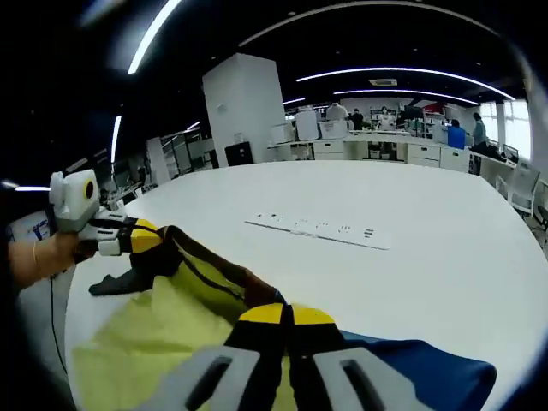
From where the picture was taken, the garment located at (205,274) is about 16.8 centimeters away.
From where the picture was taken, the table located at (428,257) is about 19.4 centimeters away.
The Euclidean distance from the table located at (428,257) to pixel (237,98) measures 293.2 centimeters.
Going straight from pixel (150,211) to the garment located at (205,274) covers 74.6 centimeters.
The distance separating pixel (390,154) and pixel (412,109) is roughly 202.5 centimeters.
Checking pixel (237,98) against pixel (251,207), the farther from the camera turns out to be pixel (237,98).
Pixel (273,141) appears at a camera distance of 241.7 centimeters.
